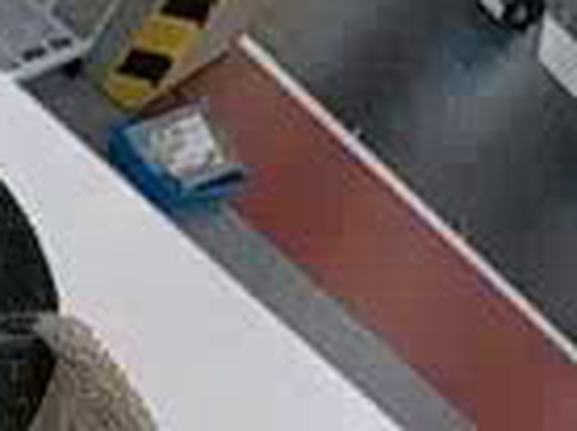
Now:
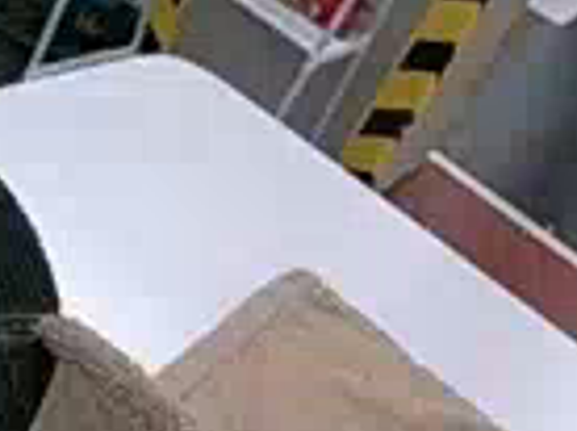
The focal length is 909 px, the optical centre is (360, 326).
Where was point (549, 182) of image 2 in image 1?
[364, 86]
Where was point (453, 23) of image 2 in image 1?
out of view
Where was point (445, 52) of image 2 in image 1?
out of view
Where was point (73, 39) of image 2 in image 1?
out of view
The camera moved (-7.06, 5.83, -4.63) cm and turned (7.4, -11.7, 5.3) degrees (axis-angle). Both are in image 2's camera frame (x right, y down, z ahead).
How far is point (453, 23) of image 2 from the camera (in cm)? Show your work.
Same point in image 1: out of view, so can't triangulate
Estimated depth ≈ 205.2 cm
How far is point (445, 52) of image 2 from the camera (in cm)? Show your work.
Same point in image 1: out of view, so can't triangulate
Estimated depth ≈ 209.1 cm
